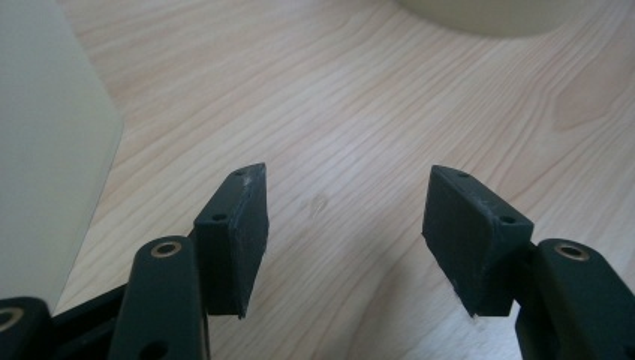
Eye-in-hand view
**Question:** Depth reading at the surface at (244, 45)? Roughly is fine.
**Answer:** ~18 centimetres

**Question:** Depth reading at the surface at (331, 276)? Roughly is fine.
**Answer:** ~11 centimetres

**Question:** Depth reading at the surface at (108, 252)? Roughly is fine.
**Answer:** ~12 centimetres

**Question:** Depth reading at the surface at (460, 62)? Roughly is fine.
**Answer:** ~18 centimetres

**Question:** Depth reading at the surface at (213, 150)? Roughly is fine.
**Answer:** ~14 centimetres

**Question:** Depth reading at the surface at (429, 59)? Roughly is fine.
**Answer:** ~18 centimetres

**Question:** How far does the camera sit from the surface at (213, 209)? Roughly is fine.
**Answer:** ~7 centimetres

